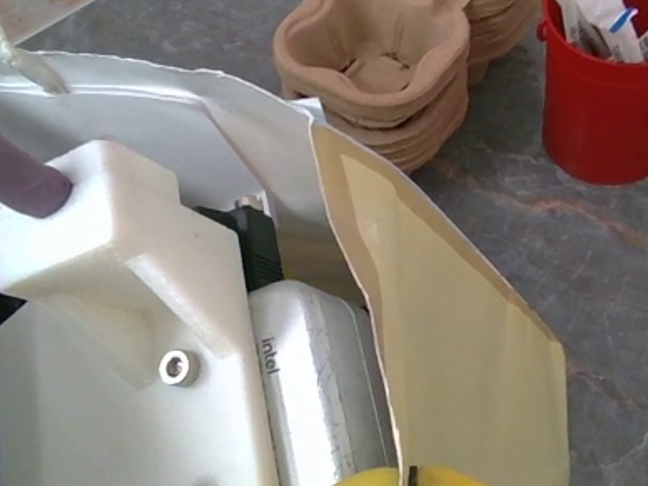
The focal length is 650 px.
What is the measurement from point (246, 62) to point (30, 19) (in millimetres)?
304

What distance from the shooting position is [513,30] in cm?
43.2

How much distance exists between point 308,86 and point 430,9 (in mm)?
94

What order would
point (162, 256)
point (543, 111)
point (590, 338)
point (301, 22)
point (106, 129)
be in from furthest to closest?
point (543, 111) → point (301, 22) → point (590, 338) → point (106, 129) → point (162, 256)

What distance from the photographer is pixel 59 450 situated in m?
0.11

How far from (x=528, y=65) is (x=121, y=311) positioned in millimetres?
454

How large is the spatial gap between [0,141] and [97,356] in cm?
4.0

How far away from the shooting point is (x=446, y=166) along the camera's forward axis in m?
0.46

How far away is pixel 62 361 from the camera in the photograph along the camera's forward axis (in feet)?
0.38

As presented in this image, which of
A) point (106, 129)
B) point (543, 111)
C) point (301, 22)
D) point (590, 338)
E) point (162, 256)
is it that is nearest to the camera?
point (162, 256)

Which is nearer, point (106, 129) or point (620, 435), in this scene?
point (106, 129)

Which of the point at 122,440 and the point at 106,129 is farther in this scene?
the point at 106,129

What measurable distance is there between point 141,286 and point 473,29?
37.5 centimetres

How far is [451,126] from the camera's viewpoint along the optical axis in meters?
0.42

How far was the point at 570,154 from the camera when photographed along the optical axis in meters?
0.42

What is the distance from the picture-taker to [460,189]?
0.45m

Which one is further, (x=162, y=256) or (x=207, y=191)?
(x=207, y=191)

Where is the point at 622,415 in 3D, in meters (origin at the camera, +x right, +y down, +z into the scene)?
(0.169, 0.098, 0.350)

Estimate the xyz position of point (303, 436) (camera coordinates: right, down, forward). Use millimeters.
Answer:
(-3, 28, 94)

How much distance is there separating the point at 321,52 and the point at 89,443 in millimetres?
344

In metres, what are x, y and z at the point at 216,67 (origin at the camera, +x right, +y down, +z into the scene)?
(-0.090, -0.149, 0.575)

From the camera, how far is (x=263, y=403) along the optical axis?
98 millimetres

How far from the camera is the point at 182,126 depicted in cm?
13.5
